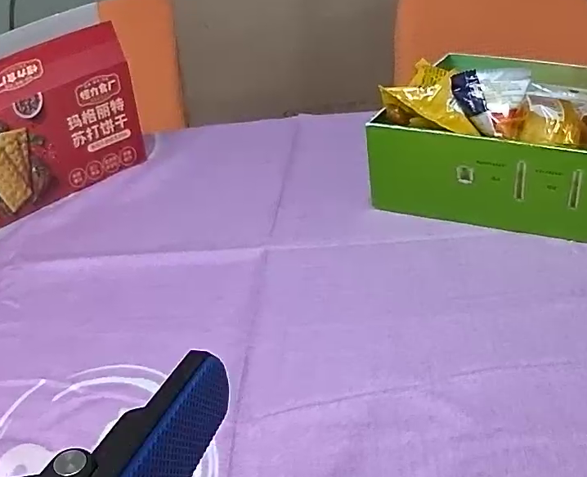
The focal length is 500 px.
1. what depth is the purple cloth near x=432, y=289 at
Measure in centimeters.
29.2
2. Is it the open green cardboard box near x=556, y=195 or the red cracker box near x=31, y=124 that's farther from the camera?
red cracker box
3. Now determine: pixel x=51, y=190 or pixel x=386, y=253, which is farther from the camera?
pixel x=51, y=190
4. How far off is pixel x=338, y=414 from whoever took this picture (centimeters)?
23.2
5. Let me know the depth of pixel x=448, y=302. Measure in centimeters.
28.1
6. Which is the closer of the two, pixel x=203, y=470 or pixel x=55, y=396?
pixel x=203, y=470
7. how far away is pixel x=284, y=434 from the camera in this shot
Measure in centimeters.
22.8
